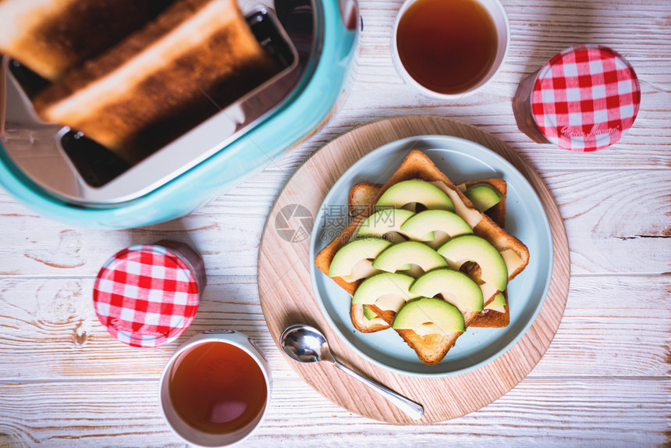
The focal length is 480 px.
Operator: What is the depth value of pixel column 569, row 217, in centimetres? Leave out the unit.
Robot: 43.4
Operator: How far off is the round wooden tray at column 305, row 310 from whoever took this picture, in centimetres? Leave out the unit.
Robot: 41.7
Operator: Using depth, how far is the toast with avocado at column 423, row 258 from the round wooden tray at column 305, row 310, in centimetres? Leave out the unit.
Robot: 11.8
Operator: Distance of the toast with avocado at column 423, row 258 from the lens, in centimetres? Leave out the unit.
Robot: 36.2
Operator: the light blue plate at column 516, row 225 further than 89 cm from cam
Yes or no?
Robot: No.
